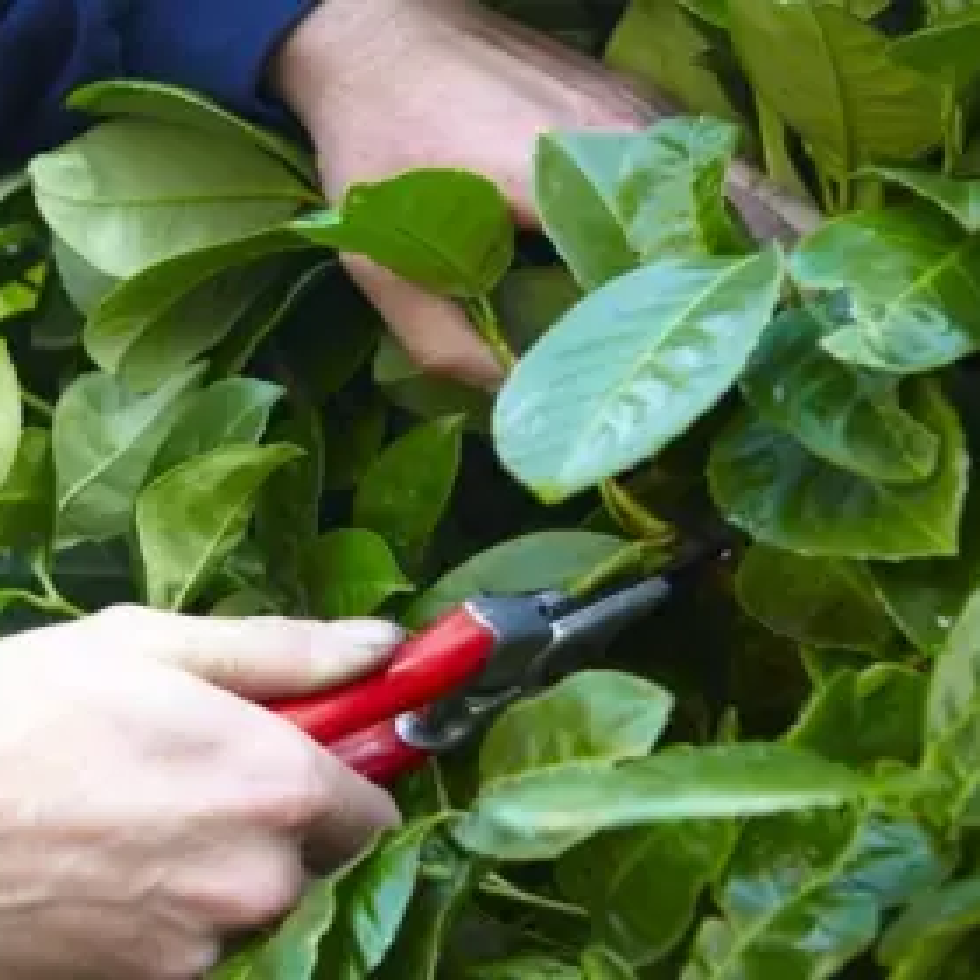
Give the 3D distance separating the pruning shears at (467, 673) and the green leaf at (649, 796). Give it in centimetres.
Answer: 19.2 centimetres.
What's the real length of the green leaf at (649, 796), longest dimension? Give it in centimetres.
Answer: 11.6 centimetres.
